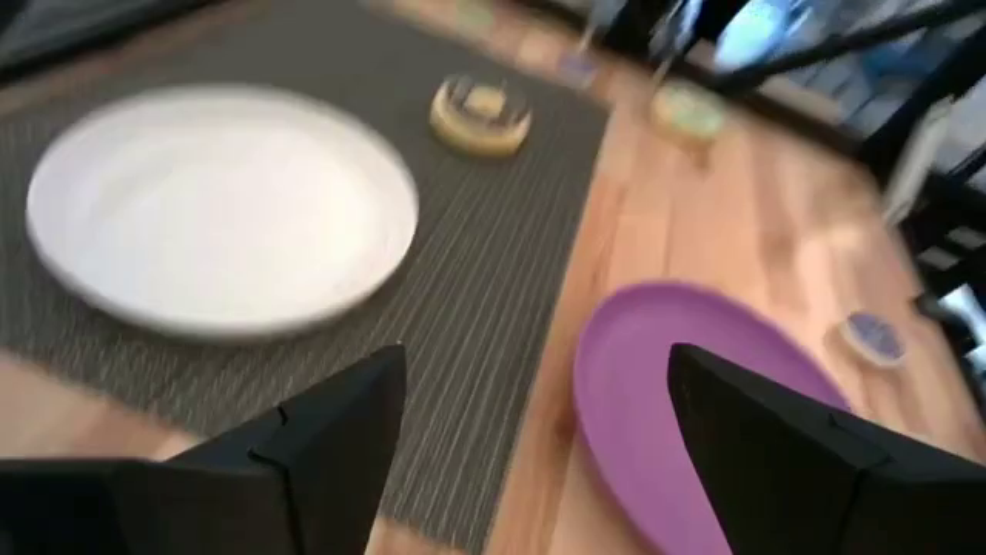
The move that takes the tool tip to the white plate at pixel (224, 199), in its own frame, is 173 mm left, 2 mm up and 198 mm forward.
